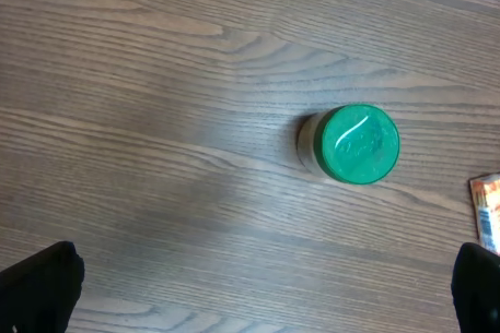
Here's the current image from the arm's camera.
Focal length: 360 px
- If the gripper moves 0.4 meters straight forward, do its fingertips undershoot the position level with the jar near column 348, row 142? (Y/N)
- N.
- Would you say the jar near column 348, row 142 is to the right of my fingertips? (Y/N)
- Y.
